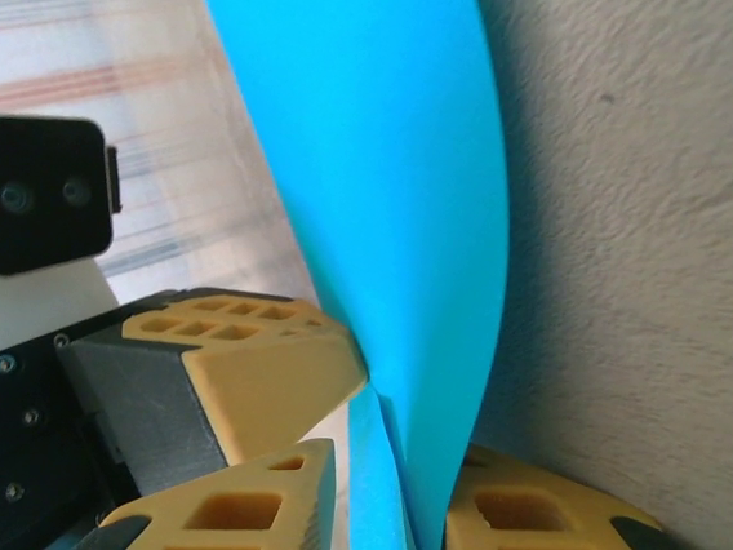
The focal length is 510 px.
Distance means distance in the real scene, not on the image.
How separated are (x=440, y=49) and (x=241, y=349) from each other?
7.7 centimetres

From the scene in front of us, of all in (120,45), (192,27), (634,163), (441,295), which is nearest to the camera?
(634,163)

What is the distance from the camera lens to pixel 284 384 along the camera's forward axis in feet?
0.380

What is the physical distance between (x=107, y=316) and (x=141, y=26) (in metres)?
0.208

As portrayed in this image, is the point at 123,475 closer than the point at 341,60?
No

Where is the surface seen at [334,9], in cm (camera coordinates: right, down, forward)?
(-0.5, -4.1, 7.8)

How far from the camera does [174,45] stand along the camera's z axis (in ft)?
0.723

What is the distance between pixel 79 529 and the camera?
0.141 meters

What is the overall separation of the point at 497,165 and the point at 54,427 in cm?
13.4

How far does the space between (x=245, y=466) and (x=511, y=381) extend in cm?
4.4

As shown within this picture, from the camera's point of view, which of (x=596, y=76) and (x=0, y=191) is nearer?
(x=596, y=76)

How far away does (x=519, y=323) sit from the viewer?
7.2 centimetres

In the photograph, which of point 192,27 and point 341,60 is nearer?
point 341,60

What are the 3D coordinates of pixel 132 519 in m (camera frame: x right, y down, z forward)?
(-0.029, 0.031, 0.064)

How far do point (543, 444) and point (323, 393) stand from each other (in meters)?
0.056

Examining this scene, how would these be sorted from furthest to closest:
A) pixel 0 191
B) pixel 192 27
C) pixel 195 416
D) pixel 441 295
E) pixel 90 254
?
pixel 192 27, pixel 90 254, pixel 0 191, pixel 195 416, pixel 441 295

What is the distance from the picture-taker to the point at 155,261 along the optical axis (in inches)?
26.65

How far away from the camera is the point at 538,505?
7.0 centimetres

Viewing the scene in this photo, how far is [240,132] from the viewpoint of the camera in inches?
6.78

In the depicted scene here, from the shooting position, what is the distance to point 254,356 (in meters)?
0.114

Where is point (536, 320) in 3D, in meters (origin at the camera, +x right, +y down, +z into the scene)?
(0.023, 0.006, 0.068)

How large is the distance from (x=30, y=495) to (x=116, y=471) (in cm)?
2.1

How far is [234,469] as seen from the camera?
0.257 feet
